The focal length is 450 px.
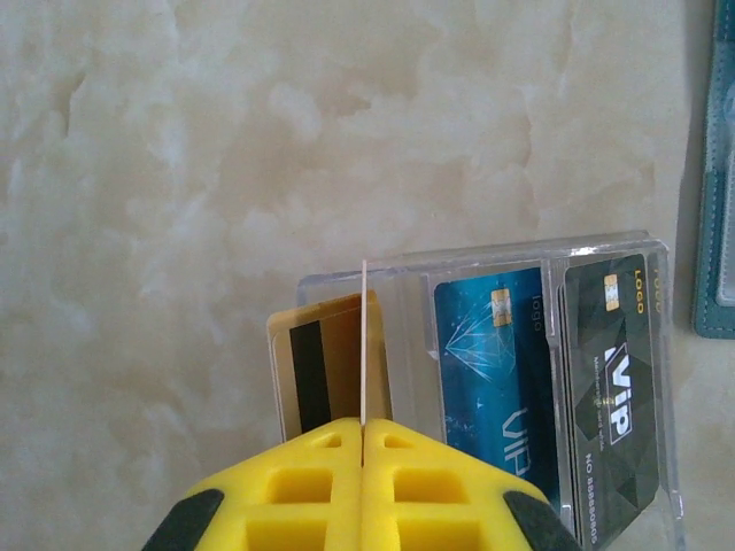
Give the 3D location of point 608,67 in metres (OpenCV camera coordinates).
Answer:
(0.090, -0.077, 0.162)

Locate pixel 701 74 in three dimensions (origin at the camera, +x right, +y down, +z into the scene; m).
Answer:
(0.120, -0.072, 0.158)

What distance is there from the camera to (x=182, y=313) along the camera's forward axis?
7.74 inches

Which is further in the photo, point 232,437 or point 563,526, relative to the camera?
point 232,437

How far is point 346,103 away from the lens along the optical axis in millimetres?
179

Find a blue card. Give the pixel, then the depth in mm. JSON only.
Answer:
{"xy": [494, 356], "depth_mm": 133}

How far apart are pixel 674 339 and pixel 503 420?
82 mm

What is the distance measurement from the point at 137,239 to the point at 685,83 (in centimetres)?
22.3

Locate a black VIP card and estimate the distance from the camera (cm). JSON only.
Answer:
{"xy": [609, 367], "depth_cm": 13.8}

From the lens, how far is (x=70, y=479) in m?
0.21

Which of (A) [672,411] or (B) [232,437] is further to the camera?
(B) [232,437]

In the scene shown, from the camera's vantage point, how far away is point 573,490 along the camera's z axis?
13.0cm

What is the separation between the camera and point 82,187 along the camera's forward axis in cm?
20.0

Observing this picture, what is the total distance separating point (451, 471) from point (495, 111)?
141 millimetres

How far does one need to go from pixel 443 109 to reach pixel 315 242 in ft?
0.24

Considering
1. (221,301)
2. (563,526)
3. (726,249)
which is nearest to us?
(563,526)

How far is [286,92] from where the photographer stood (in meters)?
0.18

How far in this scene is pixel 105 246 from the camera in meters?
0.20

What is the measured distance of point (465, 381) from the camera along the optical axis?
0.13m
